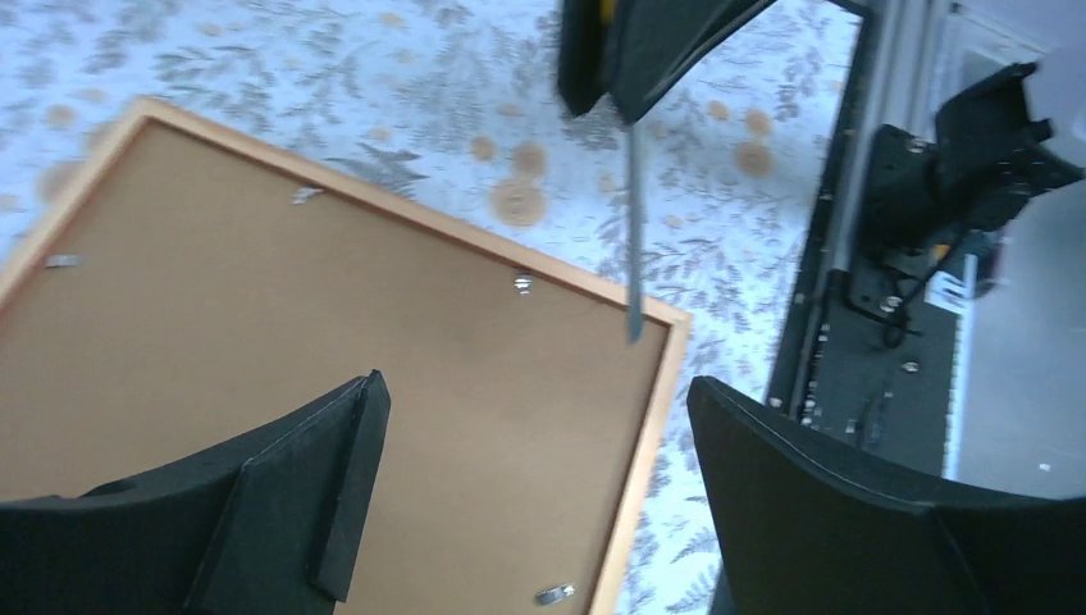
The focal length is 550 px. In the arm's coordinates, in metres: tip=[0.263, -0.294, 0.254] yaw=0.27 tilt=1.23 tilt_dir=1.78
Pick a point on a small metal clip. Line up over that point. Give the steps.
Small metal clip: pixel (567, 592)
Where the gripper would land: (485, 461)
Error right in the picture ≈ 0.056 m
Error up in the picture ≈ -0.080 m
Picture right, in the arm's axes = (cos(yaw), sin(yaw)) = (cos(0.27), sin(0.27)) = (0.964, 0.267)
Picture up, in the arm's axes = (-sin(yaw), cos(yaw)) = (-0.267, 0.964)
Move = error right × picture right + error up × picture up = 0.056 × (0.964, 0.267) + (-0.080) × (-0.267, 0.964) = (0.075, -0.062) m
Target = tip + move = (0.263, -0.294) + (0.075, -0.062) = (0.338, -0.356) m
Length of the move = √(0.075² + (-0.062)²) = 0.097 m
Lined up already (within 0.02 m)? 0.097 ≥ 0.02, so no
